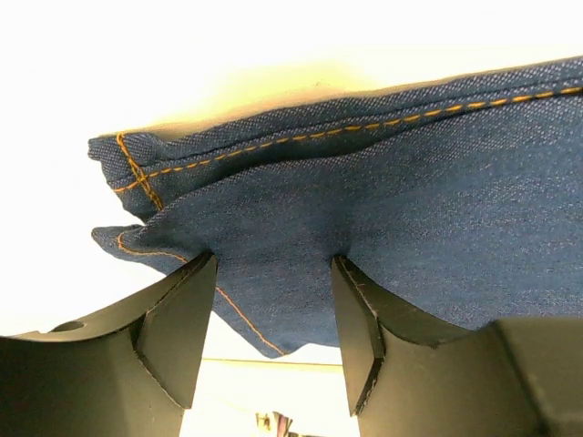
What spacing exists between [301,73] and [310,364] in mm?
265

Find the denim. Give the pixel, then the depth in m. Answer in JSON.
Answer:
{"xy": [410, 209], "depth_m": 0.114}

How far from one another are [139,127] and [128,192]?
26 mm

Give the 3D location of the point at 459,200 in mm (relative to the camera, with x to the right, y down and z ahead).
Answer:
(54, -7, 109)

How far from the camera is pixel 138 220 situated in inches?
5.36

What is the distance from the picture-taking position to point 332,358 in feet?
0.896

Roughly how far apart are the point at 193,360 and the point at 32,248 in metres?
0.112

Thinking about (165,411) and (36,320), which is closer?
(165,411)

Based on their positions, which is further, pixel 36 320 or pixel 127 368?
pixel 36 320

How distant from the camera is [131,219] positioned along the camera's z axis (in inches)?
5.43

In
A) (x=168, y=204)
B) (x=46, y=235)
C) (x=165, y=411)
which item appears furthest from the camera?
(x=46, y=235)

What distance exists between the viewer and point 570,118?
83 millimetres

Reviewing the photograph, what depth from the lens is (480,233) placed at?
0.119 m

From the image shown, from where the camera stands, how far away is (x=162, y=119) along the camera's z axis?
9.6 cm

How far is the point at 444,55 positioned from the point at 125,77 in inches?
2.87

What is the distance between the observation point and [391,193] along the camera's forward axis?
109 millimetres

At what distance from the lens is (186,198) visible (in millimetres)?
115

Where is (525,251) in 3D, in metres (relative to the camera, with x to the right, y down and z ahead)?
(0.084, 0.010, 0.124)
